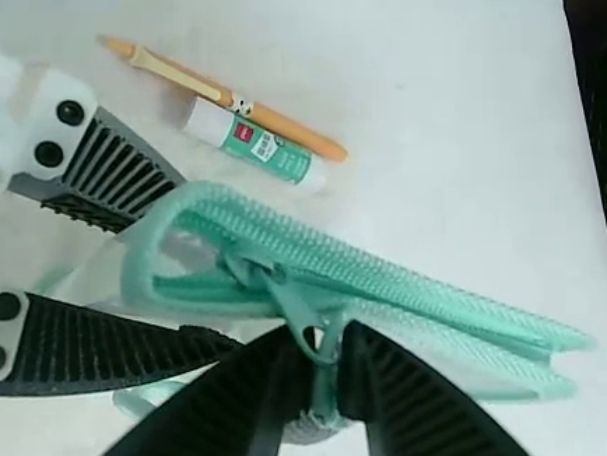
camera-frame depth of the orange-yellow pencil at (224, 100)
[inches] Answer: About 14in from the camera.
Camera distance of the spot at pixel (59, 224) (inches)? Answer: It's about 12in away.
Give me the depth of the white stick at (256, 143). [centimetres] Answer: About 36cm from the camera.
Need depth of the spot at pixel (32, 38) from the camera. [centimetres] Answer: Depth: 32cm.
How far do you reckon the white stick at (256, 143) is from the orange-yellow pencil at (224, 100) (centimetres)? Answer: Approximately 3cm.
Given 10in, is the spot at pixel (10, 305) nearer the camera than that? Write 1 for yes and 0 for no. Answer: 1
